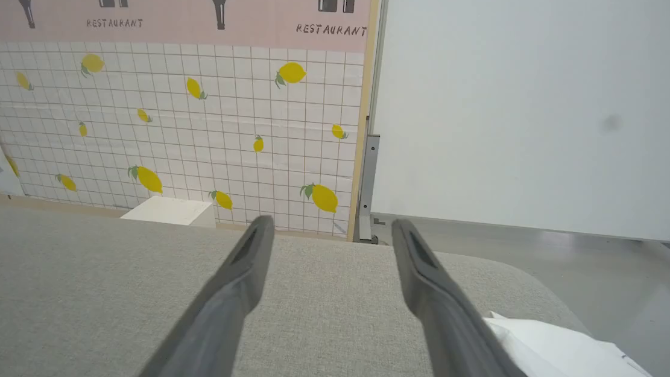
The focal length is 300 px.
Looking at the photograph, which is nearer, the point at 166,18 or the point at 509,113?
the point at 166,18

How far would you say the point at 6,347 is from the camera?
21.6 cm

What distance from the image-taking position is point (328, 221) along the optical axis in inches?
35.22

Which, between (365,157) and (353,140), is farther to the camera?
(365,157)

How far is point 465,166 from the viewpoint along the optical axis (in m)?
0.953

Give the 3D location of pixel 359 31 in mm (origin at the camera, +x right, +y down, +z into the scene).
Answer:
(56, -361, 694)

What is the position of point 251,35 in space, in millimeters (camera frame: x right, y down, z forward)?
(-203, -370, 720)

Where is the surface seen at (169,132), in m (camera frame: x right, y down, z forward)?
(-0.482, -0.163, 0.843)

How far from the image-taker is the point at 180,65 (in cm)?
76.4

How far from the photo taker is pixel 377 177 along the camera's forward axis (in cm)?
99.4

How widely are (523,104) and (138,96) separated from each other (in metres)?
1.088

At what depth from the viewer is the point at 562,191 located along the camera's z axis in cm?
95.3

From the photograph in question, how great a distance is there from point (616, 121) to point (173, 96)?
1.247 metres

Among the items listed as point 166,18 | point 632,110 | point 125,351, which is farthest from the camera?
point 632,110

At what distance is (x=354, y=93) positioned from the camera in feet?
2.449

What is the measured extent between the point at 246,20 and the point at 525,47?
724 millimetres

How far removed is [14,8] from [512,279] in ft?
4.315

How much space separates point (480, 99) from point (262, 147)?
0.633 m

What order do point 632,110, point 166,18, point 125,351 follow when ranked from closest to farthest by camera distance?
1. point 125,351
2. point 166,18
3. point 632,110

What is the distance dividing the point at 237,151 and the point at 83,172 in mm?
565

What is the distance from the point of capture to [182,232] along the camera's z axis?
40.6 centimetres

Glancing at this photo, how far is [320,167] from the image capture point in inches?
32.74

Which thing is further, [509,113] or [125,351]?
[509,113]
